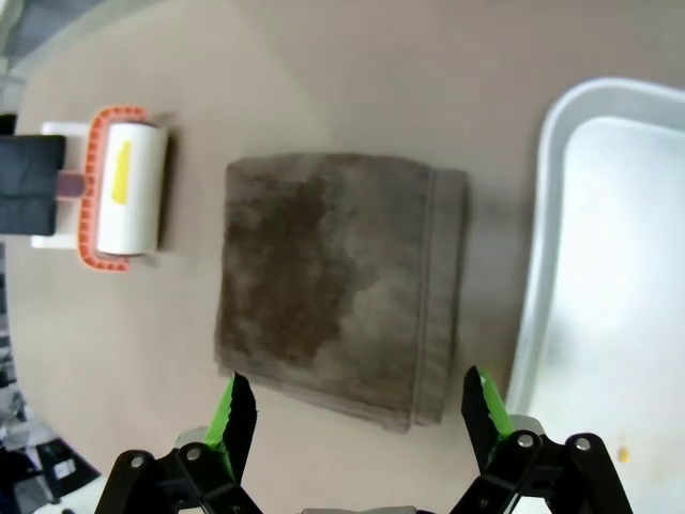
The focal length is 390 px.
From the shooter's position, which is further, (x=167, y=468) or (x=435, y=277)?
(x=435, y=277)

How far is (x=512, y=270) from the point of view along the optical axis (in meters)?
0.202

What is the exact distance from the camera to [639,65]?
147mm

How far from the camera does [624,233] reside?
6.50 inches

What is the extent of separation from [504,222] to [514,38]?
0.370 feet

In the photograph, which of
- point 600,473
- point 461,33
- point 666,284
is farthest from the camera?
point 461,33

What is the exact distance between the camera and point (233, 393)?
11.8 centimetres

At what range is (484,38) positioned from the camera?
195 mm

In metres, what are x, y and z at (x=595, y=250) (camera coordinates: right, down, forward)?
(0.139, -0.010, 0.175)

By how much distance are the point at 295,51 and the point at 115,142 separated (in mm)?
157

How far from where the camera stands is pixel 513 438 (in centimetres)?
9.1

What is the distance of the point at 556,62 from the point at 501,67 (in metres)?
0.034

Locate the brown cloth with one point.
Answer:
(331,278)

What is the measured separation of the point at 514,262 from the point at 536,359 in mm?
55

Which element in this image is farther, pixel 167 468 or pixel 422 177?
pixel 422 177

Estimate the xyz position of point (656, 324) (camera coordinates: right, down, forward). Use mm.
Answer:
(174, 30, 156)

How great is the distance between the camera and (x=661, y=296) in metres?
0.154

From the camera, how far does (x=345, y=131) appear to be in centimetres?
25.1
